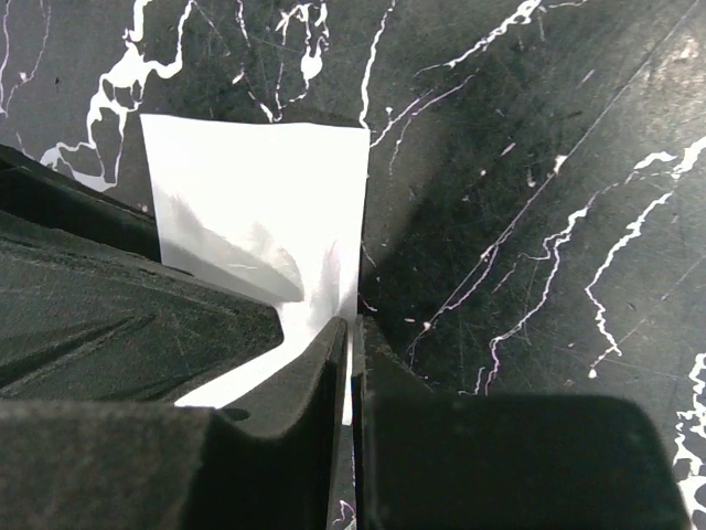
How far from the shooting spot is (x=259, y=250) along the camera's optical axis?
15.0cm

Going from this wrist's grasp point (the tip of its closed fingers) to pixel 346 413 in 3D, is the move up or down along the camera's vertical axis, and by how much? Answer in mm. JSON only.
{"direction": "down", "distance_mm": 32}

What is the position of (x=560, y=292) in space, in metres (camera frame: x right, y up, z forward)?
(0.055, -0.007, 0.124)

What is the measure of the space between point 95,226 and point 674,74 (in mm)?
148

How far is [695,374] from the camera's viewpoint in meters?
0.118

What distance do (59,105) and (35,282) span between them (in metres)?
0.097

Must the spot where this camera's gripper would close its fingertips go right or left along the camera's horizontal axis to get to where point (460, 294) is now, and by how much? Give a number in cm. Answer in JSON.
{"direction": "right", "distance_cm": 3.2}

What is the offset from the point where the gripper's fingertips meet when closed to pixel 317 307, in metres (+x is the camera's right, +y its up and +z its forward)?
(-0.010, 0.006, 0.003)

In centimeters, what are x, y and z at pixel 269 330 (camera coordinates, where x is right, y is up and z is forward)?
(-2.2, -1.8, 13.1)

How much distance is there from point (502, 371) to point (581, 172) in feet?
0.200

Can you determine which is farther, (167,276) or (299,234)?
(299,234)

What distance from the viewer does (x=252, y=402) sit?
8.2 centimetres

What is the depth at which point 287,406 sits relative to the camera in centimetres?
7.8

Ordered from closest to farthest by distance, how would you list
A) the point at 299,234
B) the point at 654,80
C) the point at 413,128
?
the point at 654,80 → the point at 413,128 → the point at 299,234

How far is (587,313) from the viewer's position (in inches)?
4.85

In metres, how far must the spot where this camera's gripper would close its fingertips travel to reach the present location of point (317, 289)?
0.015

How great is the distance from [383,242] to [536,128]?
0.051m

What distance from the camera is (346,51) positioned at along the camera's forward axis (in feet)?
0.405

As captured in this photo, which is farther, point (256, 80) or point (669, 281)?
point (256, 80)

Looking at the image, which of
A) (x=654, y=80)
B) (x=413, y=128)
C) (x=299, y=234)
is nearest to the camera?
(x=654, y=80)

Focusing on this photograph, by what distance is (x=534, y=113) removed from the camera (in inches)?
4.38

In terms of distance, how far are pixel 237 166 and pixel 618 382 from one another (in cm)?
12.4

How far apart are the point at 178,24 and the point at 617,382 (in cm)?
15.9

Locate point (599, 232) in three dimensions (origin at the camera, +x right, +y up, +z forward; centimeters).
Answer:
(6.1, 0.8, 11.5)

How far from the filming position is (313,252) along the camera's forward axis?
5.75 inches

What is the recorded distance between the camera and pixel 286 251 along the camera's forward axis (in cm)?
14.8

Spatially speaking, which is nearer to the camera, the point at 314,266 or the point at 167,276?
the point at 167,276
